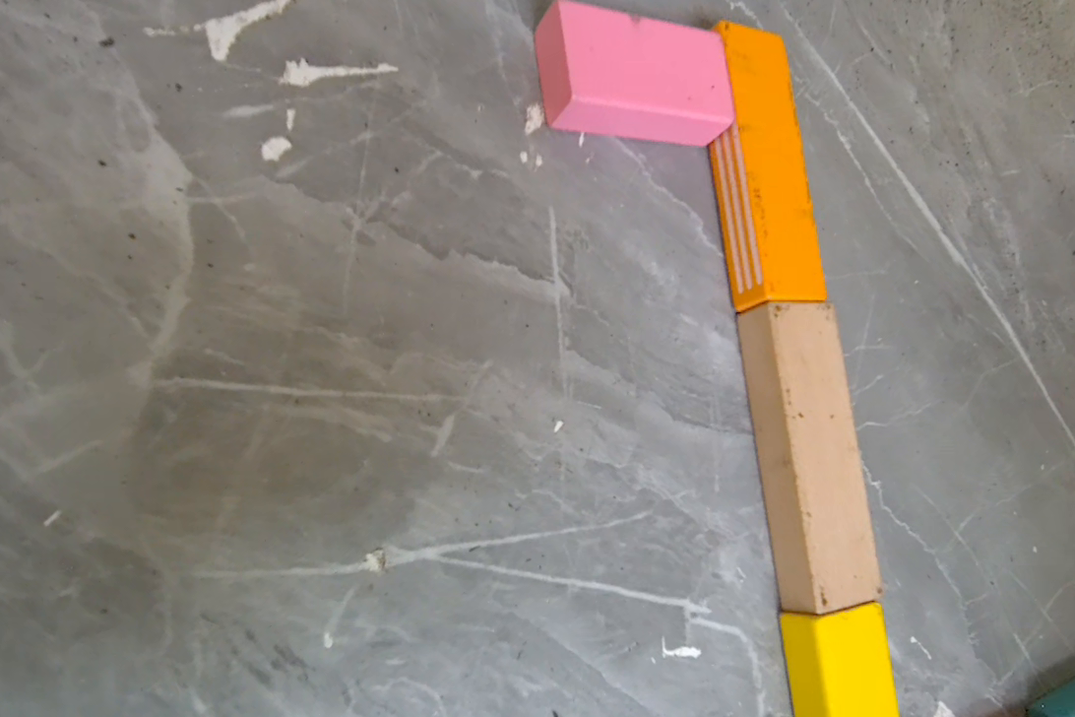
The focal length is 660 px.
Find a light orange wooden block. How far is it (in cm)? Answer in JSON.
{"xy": [796, 395], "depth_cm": 20.1}
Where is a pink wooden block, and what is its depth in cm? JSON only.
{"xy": [632, 75], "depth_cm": 19.0}
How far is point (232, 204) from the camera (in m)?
0.152
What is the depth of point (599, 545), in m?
0.181
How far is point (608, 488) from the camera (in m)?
0.185
